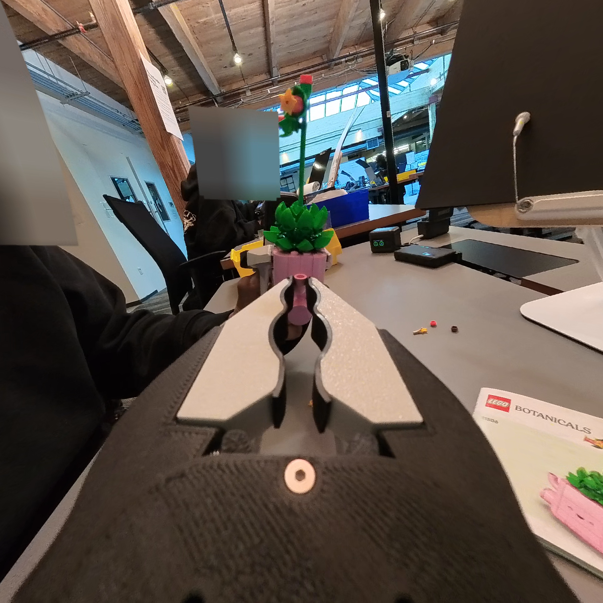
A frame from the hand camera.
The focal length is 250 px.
The surface at (393, 154) — depth, in millimetres? Return JSON. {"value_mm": 1547}
The surface at (144, 506) — depth, in millimetres? Return JSON. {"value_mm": 46}
The surface at (217, 53) — depth, in millimetres? Return JSON. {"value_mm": 4392}
The surface at (170, 550) — depth, in millimetres? Return JSON. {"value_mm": 41}
The surface at (266, 389) — depth, in millimetres? Return JSON. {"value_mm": 71}
The surface at (182, 77) — depth, in millimetres? Return JSON. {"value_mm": 4745}
Please report the distance between the lens and the surface at (583, 250). [millimetres] Return JSON. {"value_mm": 417}
